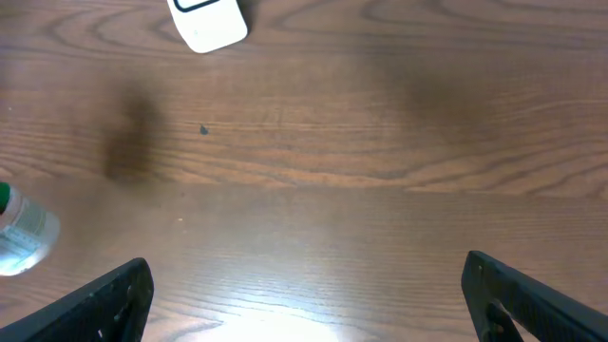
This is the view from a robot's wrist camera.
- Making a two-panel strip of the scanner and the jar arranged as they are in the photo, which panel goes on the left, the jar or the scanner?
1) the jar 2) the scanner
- 1) the jar
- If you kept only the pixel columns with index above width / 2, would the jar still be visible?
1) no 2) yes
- 1) no
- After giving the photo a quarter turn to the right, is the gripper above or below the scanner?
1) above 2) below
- 2) below
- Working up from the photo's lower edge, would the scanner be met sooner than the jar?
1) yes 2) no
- 2) no
